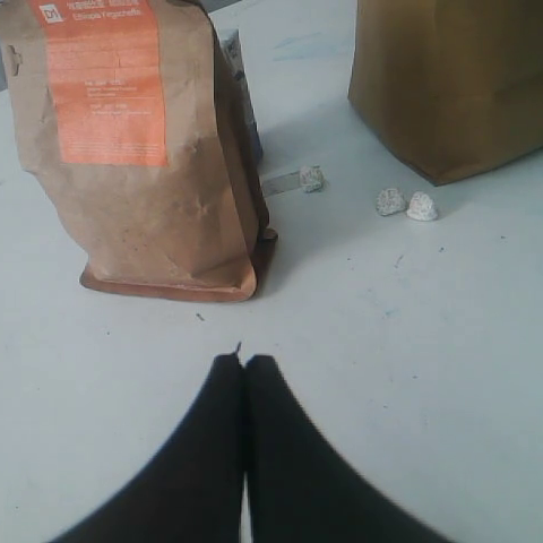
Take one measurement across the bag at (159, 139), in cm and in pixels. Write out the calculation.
True size ≈ 10.5 cm
Edges: (34, 174), (243, 117)
Size in the image = √((243 - 34)² + (174 - 117)²) = 217 px
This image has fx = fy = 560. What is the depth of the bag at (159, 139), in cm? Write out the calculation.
Distance from the camera = focal length · true size / size in the image = 560 · 10.5 / 217 = 27.1 cm
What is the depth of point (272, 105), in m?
0.52
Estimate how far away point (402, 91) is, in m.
0.36
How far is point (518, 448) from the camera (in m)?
0.23
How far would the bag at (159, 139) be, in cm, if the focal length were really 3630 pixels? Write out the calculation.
Distance from the camera = focal length · true size / size in the image = 3630 · 10.5 / 217 = 175.6 cm
